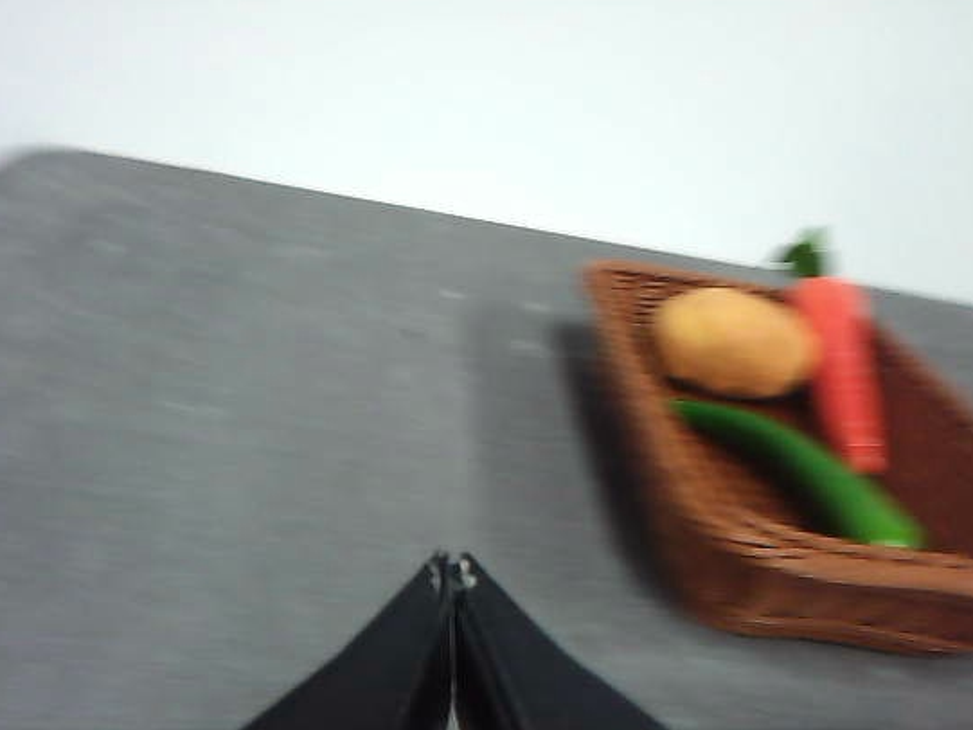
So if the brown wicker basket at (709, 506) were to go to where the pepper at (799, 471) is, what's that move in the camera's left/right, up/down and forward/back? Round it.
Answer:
Right by 7cm, up by 1cm, forward by 10cm
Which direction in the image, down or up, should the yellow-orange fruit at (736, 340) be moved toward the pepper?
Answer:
Down
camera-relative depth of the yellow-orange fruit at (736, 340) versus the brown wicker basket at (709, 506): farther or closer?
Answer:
Farther
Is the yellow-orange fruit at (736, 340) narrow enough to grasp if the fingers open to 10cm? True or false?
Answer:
True
